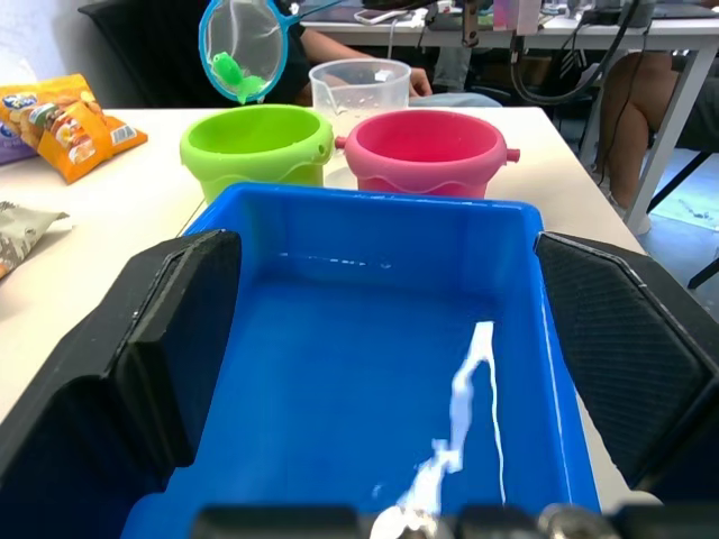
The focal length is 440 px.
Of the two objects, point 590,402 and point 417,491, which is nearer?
point 590,402

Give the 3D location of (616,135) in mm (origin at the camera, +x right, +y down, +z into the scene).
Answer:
(749, -384, 1268)

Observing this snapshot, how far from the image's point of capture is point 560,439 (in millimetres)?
120

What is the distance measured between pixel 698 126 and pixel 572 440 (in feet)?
4.538

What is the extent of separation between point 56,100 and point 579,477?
60.6 cm

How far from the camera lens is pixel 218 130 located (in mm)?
355

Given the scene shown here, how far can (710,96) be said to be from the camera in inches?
43.21

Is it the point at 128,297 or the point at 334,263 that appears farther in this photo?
the point at 334,263

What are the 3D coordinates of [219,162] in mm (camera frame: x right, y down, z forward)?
(-91, -69, 290)

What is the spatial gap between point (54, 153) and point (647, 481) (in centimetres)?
59.5

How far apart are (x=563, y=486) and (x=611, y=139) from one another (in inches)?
56.45

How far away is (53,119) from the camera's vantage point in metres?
0.484

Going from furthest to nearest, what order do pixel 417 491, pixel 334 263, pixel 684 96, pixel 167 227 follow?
pixel 684 96, pixel 167 227, pixel 334 263, pixel 417 491

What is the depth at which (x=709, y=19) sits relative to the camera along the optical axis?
98.2cm

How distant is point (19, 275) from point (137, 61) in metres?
0.826

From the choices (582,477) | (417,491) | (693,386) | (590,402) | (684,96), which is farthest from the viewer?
(684,96)

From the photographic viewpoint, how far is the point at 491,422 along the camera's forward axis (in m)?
0.207

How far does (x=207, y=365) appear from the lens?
0.074 metres

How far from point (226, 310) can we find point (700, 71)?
4.359 ft

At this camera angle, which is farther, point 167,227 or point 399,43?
point 399,43

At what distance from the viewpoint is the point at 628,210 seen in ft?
4.210

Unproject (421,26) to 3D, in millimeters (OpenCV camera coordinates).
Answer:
(158, -594, 1081)

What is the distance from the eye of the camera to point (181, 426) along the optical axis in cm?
6.5
